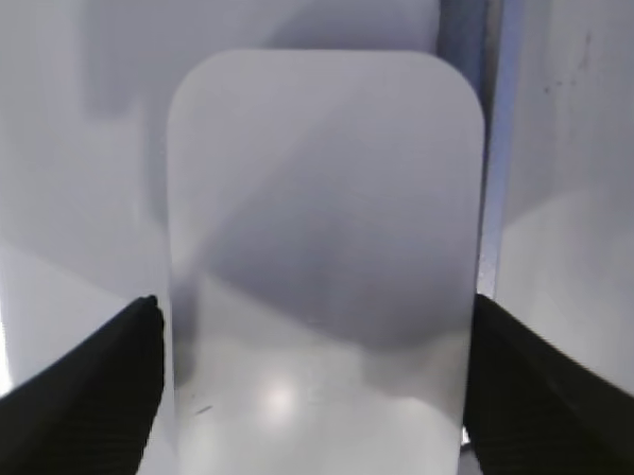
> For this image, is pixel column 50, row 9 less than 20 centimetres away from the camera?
Yes.
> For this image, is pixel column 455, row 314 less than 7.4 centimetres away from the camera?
No.
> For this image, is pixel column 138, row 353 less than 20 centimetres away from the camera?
Yes.
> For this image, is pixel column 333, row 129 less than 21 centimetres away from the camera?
Yes.
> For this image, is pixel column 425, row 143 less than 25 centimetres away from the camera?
Yes.
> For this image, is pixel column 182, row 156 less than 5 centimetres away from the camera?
No.
